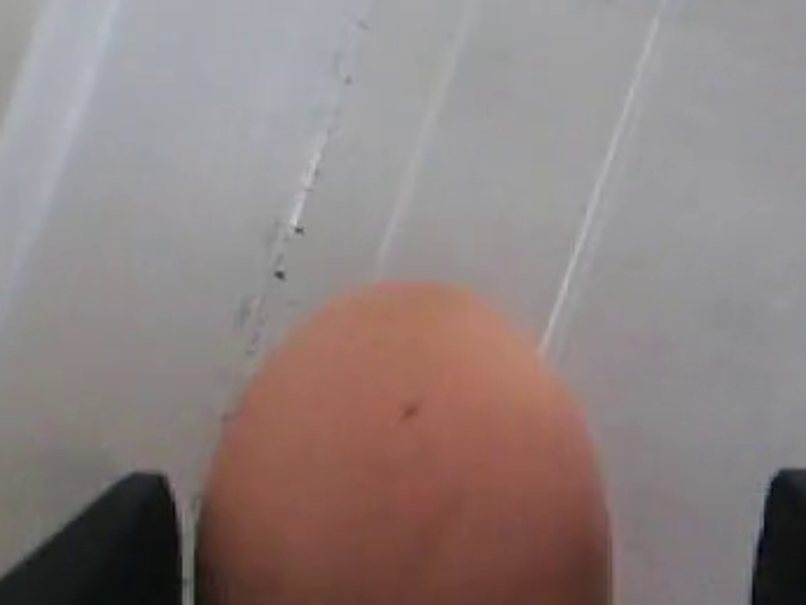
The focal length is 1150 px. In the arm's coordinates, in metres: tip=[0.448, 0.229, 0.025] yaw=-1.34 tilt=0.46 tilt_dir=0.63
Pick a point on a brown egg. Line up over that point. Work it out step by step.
Brown egg: at (405, 585)
Spot straight below the gripper: (465, 552)
Offset right in the picture ≈ -0.002 m
Offset up in the picture ≈ 0.000 m
Picture right, in the arm's axes = (cos(yaw), sin(yaw)) = (cos(-1.34), sin(-1.34)) = (0.229, -0.973)
Picture up, in the arm's axes = (-sin(yaw), cos(yaw)) = (0.973, 0.229)
Move = offset right * picture right + offset up * picture up = -0.002 * (0.229, -0.973) + 0.000 * (0.973, 0.229) = (0.000, 0.002) m
New position = tip + move = (0.448, 0.229) + (0.000, 0.002) = (0.448, 0.231) m
Length of the move = sqrt(0.000^2 + 0.002^2) = 0.002 m
Already lined up (within 0.02 m)? 0.002 < 0.02, so yes
